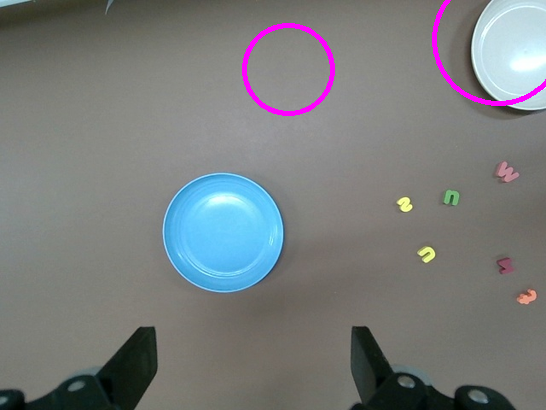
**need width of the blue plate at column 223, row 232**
20.1 centimeters

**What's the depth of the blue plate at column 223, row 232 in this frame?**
56.1 centimeters

